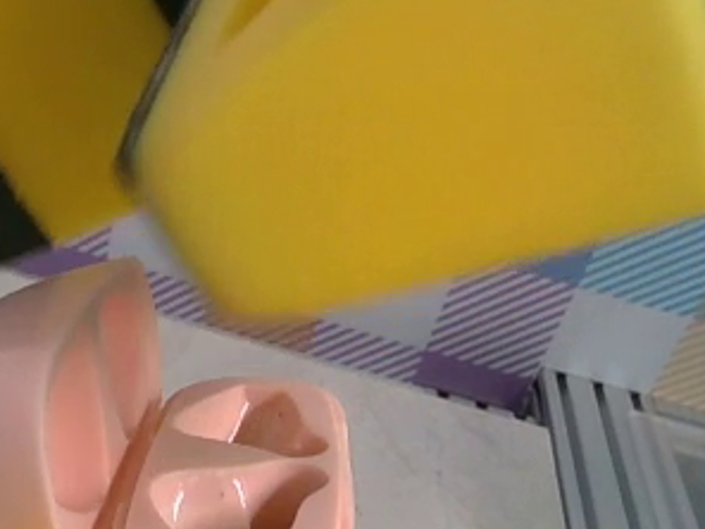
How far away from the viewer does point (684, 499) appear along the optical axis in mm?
664

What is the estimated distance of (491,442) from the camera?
25.92 inches

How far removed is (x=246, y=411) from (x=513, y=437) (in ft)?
1.951

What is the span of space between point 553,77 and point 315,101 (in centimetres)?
1.4

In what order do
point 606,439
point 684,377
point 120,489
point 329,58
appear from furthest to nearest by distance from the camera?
point 684,377 → point 606,439 → point 120,489 → point 329,58

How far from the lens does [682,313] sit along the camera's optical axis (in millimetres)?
729

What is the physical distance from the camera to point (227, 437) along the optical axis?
0.310ft

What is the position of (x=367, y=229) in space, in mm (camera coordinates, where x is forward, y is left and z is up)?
(61, -1, 2)

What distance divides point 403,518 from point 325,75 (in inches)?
21.17

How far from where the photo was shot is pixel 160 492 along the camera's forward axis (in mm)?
78

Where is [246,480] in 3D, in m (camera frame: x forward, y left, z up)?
(0.081, 0.009, -0.019)

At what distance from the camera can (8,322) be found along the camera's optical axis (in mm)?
80

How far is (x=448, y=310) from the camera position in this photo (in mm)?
739

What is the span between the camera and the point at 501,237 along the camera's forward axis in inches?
2.49

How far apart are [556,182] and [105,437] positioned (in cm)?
4.7

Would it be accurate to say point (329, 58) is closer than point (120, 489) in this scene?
Yes

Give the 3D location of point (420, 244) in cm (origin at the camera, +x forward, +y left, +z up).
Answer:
(6.2, -0.4, 0.1)

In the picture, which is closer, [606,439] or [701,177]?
[701,177]

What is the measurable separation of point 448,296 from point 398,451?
0.155m

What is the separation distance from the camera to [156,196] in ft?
0.193

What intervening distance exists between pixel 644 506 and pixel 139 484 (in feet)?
2.031

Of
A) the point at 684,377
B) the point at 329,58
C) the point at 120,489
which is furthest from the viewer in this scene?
the point at 684,377
